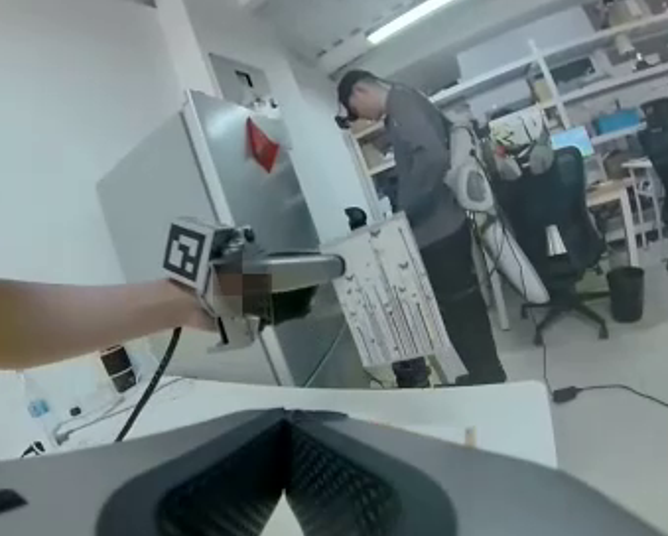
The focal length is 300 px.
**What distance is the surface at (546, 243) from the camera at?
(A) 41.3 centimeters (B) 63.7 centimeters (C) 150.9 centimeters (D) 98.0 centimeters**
(C) 150.9 centimeters

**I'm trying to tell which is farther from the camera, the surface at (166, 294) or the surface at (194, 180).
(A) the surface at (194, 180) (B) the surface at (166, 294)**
(A) the surface at (194, 180)

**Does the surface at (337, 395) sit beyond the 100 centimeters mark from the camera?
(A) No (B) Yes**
(A) No

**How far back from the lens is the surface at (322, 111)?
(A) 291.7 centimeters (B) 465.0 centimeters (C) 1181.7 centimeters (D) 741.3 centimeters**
(A) 291.7 centimeters

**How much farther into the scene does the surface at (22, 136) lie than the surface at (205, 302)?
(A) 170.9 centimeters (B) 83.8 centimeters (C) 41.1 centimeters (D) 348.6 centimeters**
(C) 41.1 centimeters

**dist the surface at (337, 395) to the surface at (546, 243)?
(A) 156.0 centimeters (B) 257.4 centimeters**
(A) 156.0 centimeters

